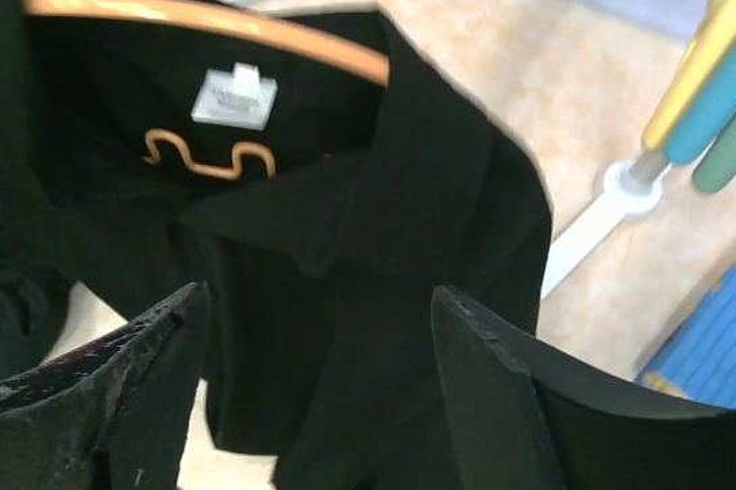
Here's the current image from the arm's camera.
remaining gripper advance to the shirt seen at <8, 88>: 8.3cm
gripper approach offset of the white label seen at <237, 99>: 10.9cm
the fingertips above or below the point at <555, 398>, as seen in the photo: above
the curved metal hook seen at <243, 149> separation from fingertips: 11.8cm
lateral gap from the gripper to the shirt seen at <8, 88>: 11.8cm left
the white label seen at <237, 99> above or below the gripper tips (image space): above
